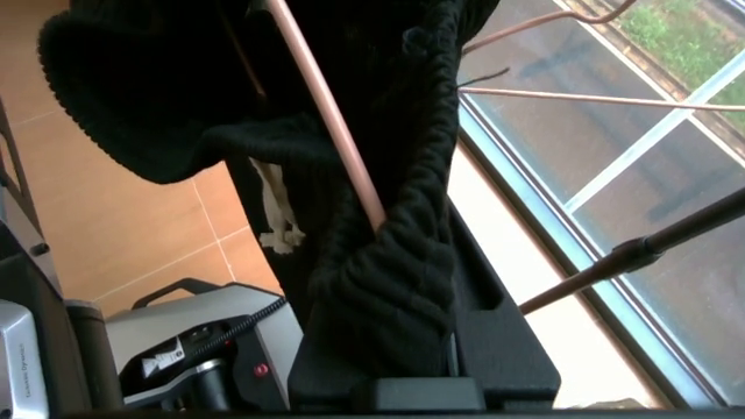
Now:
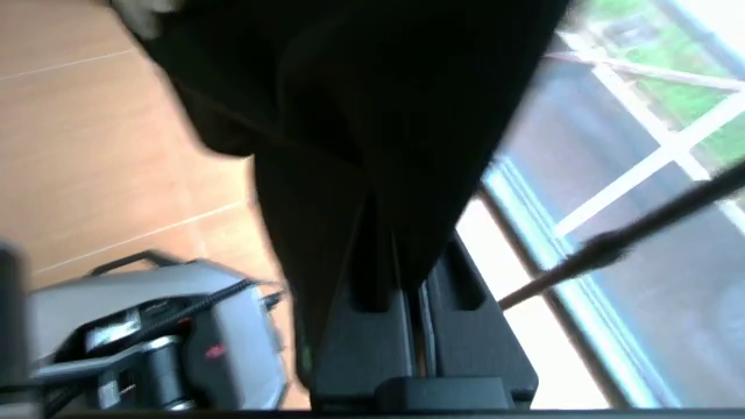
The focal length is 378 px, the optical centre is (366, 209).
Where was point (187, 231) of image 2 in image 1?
[215, 253]
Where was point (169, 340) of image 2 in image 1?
[215, 363]
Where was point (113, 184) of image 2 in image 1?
[140, 215]
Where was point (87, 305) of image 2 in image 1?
[137, 337]
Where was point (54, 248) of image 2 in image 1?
[93, 282]
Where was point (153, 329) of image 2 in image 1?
[199, 354]
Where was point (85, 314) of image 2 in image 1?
[136, 346]
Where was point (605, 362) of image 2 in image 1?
[633, 343]
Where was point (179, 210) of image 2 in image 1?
[206, 233]
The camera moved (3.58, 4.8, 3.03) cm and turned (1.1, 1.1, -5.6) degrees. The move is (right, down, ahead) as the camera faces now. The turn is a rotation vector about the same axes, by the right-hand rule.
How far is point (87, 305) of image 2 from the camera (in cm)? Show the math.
In image 1: (137, 337)
Lens distortion: small
Without the rotation = (137, 337) rotated by (-1.1, -1.1, 5.6) degrees = (113, 323)
Parallax in x = 113 - 87 = 26 px
Pixels from centre = 113 - 366 = -253 px
Depth = (focal length * move right - pixels from centre * move ahead) / parallax = (378 * 3.58 - (-253) * 3.03) / 26 = (1353.24 - (-766.59)) / 26 = 2119.83 / 26 = 81.5 cm
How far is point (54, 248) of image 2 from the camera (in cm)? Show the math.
In image 1: (93, 282)
Lens distortion: small
Without the rotation = (93, 282) rotated by (-1.1, -1.1, 5.6) degrees = (75, 263)
Parallax in x = 75 - 54 = 21 px
Pixels from centre = 75 - 366 = -291 px
Depth = (focal length * move right - pixels from centre * move ahead) / parallax = (378 * 3.58 - (-291) * 3.03) / 21 = (1353.24 - (-881.73)) / 21 = 2234.97 / 21 = 106.4 cm
